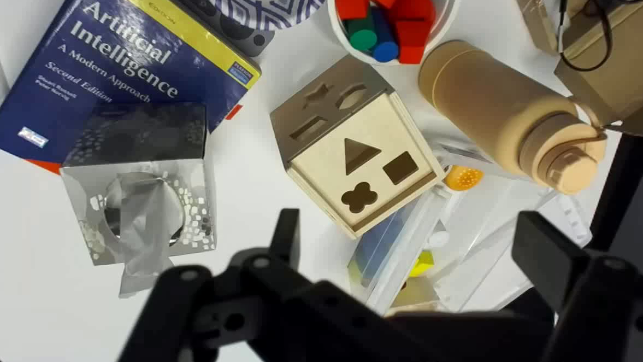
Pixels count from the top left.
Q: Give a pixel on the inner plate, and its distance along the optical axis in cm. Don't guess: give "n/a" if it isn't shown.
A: n/a
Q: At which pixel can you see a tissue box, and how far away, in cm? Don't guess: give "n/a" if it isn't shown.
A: (142,198), 34.1 centimeters
